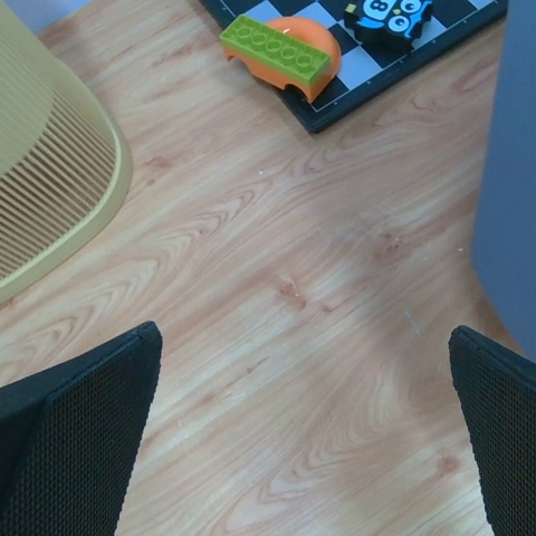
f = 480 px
If the gripper moves 9.2 in in the direction it points, is it still short of the green brick located at (262, 44), or not?
a) Yes
b) No
=> a
If the jaws kept going straight ahead, would they pass within 2 in of the chessboard located at (374, 67)?
a) Yes
b) No
=> b
Relative to where the hand is now, is the green brick located at (262, 44) left or right?
a) right
b) left
=> b
Tell me the distance from the viewpoint to the chessboard located at (374, 67).
a) 16.8 in
b) 33.3 in
c) 8.5 in
=> a
